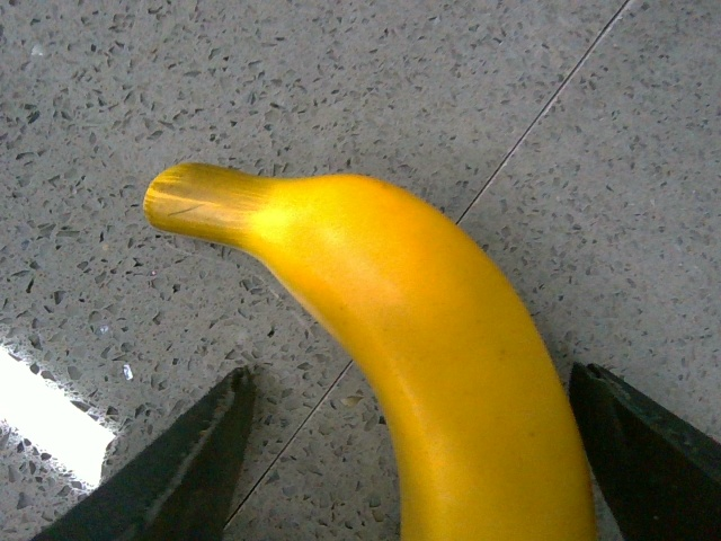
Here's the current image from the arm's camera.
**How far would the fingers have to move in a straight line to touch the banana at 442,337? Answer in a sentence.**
From the fingertips, the distance to the banana at 442,337 comes to 2.0 centimetres.

